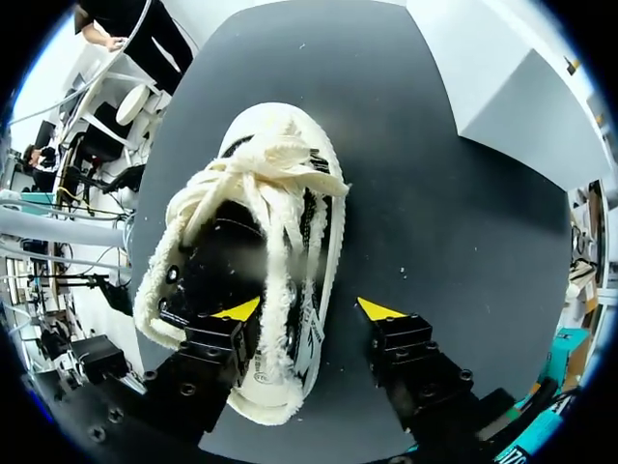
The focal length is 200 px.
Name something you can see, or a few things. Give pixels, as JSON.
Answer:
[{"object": "shoe", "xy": [256, 290]}]

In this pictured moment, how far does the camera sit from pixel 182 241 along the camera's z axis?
0.284 ft

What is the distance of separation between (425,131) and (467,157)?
53 millimetres

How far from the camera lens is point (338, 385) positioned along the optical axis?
148 millimetres

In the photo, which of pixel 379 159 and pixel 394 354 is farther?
pixel 379 159

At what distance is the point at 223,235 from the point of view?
9.4 cm

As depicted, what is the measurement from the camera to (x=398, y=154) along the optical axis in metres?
0.162

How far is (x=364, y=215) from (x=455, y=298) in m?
0.116

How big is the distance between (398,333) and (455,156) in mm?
178

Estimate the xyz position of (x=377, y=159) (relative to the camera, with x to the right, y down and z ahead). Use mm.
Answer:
(58, -60, 164)

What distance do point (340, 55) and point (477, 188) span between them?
21.8 cm

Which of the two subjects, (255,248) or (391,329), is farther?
(255,248)

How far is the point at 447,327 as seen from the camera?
0.462 feet

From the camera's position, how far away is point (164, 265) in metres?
0.080

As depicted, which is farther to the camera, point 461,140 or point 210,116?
point 210,116

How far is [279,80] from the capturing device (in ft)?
0.612

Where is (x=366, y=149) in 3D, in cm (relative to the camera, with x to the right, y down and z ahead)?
(5.0, -7.1, 16.6)

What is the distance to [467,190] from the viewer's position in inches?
5.89
